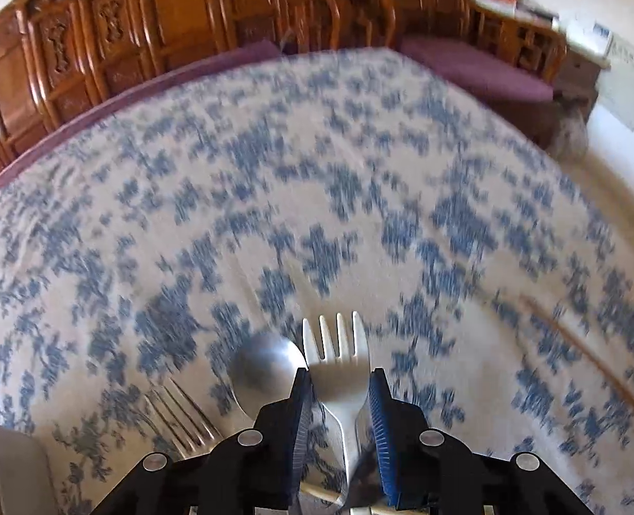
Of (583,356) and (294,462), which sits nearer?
(294,462)

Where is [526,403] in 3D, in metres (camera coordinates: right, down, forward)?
(0.125, 0.084, 0.144)

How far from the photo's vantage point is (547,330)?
0.563 ft

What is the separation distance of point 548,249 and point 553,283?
0.114 ft

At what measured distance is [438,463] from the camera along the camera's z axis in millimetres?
61

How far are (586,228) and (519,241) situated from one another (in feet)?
0.343

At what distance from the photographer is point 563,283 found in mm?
193

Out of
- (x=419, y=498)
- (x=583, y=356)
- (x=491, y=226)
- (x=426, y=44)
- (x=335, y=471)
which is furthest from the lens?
(x=426, y=44)

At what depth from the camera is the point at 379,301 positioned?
19.3cm

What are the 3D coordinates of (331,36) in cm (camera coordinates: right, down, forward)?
(2.1, -48.8, 57.1)

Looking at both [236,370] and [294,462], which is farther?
[236,370]

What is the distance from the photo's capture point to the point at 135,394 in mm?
162

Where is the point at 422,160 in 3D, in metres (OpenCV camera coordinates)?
(0.099, -0.096, 0.283)

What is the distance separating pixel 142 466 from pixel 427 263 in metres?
0.200

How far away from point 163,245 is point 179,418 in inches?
5.35

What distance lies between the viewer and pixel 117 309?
7.90 inches

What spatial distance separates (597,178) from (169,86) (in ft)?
6.045

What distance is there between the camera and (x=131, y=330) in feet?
0.621

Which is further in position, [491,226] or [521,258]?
[491,226]

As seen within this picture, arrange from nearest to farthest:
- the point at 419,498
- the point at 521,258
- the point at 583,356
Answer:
the point at 419,498 → the point at 583,356 → the point at 521,258

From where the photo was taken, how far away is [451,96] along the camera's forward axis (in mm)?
387

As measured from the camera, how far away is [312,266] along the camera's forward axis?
8.35 inches

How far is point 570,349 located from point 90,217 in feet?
1.441
